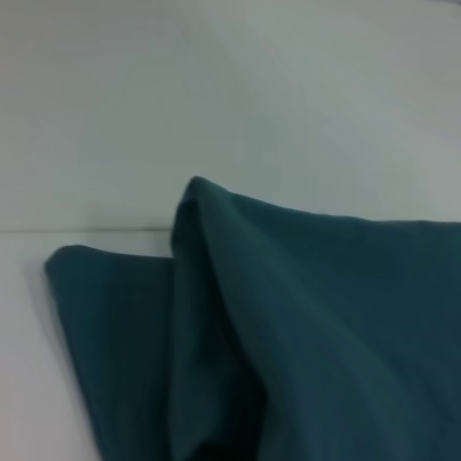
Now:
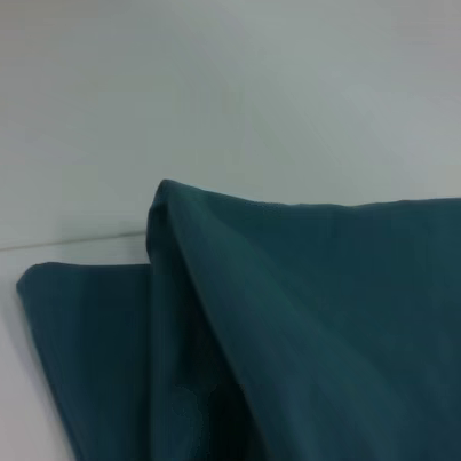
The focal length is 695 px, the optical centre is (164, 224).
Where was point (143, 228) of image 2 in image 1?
[167, 223]
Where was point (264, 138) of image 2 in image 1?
[289, 154]
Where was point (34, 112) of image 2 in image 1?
[67, 108]
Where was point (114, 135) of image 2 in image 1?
[144, 136]
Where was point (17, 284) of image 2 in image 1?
[45, 264]
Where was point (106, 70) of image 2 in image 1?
[138, 76]
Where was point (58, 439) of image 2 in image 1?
[79, 413]
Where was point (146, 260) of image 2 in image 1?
[170, 254]
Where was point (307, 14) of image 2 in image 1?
[334, 42]
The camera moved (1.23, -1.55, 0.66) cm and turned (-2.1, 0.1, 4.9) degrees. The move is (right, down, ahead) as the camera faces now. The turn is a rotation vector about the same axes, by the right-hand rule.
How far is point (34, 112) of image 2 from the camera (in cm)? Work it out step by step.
Same point in image 1: (67, 108)
Lens distortion: small
With the camera's turn undone = (67, 108) rotated by (2.1, -0.1, -4.9) degrees = (54, 90)
Disparity in y = 90 - 112 = -22 px
Pixels from centre = 90 - 224 = -134 px
Depth = (focal length × move down - pixels from centre × move ahead) / disparity = (695 × (-1.55) - (-134) × 0.66) / (-22) = (-1077.25 - (-88.44)) / (-22) = -988.81 / (-22) = 44.9 cm
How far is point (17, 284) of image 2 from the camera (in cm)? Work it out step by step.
Same point in image 1: (45, 264)
Lens distortion: small
With the camera's turn undone = (45, 264) rotated by (2.1, -0.1, -4.9) degrees = (47, 249)
Disparity in y = 249 - 284 = -35 px
Pixels from centre = 249 - 224 = 25 px
Depth = (focal length × move down - pixels from centre × move ahead) / disparity = (695 × (-1.55) - 25 × 0.66) / (-35) = (-1077.25 - 16.5) / (-35) = -1093.75 / (-35) = 31.2 cm
